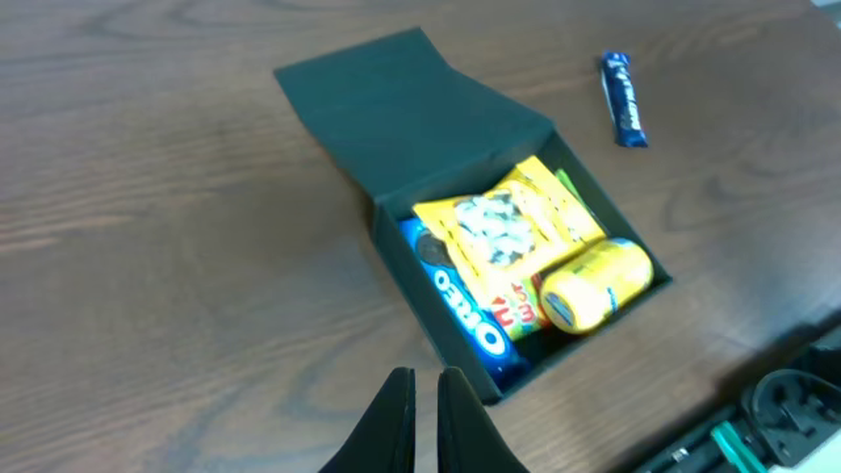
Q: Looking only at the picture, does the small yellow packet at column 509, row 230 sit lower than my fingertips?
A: No.
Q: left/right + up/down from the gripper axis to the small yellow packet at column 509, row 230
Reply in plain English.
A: Move 80mm to the right and 98mm down.
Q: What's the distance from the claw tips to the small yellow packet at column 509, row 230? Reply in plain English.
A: Approximately 317mm.
